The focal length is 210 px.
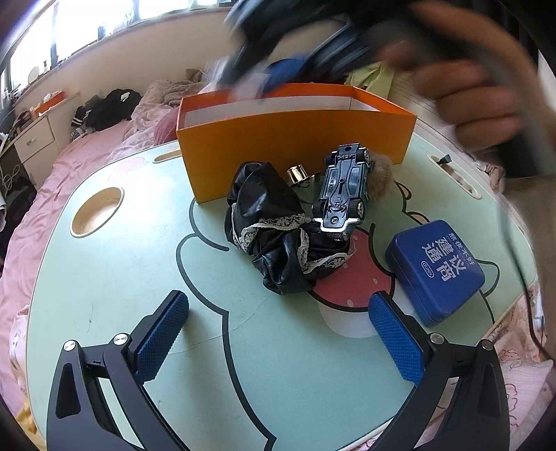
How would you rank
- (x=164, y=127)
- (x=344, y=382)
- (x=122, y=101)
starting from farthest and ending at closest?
(x=122, y=101) > (x=164, y=127) > (x=344, y=382)

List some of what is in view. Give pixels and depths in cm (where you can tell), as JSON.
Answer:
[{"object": "gold cap", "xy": [295, 173], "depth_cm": 15.4}, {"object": "upturned toy car", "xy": [344, 187], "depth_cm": 11.9}, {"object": "black lace-trimmed cloth", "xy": [278, 239]}, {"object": "brown fur ball", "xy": [378, 177], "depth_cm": 13.8}, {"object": "orange box", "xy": [295, 146], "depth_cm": 16.0}, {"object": "green table", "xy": [104, 278], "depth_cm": 12.0}]

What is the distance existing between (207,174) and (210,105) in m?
0.125

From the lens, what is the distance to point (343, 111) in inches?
5.75

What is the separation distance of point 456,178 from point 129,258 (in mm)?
395

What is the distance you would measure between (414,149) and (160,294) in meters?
0.361

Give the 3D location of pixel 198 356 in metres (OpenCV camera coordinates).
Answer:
(-0.040, 0.064, 0.093)

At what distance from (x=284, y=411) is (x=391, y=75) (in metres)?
1.265

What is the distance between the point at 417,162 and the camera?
23.2 cm

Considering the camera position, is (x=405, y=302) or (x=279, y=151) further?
(x=279, y=151)

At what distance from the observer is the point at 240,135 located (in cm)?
13.7

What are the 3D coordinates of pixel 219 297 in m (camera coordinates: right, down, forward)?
(-0.033, 0.037, 0.117)

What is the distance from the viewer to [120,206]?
0.172m

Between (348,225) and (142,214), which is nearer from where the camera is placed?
(348,225)

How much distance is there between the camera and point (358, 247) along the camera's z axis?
0.460ft

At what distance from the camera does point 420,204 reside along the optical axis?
6.85 inches

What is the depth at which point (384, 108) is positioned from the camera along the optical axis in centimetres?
21.4

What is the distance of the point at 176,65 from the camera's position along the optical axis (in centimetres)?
87.3
